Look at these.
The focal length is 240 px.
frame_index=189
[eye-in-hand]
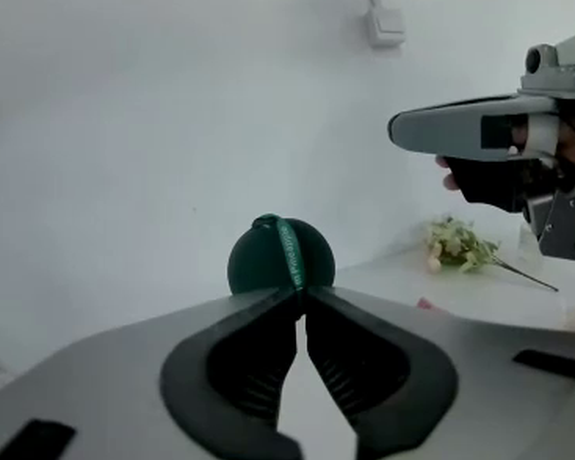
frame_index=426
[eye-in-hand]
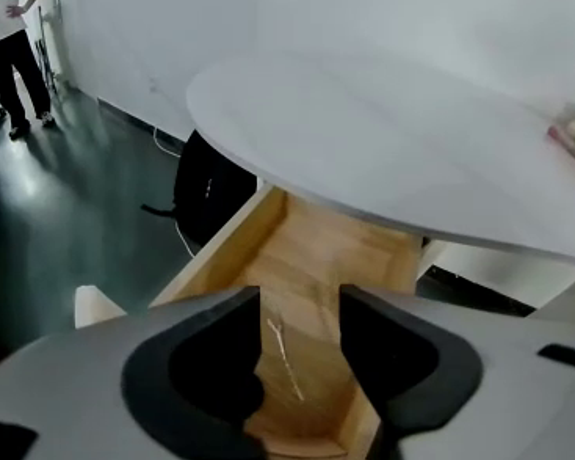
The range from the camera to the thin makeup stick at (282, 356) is 28.6 centimeters.
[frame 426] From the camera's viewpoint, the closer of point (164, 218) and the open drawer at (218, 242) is the open drawer at (218, 242).
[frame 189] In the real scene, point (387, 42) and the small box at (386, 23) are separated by 4.7 centimeters, point to point.
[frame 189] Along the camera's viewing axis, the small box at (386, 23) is 38.7 centimeters out.
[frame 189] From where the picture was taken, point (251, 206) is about 53.5 centimeters away.
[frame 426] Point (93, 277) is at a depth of 91.9 centimeters.
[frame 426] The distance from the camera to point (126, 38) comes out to 100.5 centimeters.
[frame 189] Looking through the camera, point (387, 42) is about 42.3 centimeters away.
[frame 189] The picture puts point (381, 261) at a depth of 59.0 centimeters.
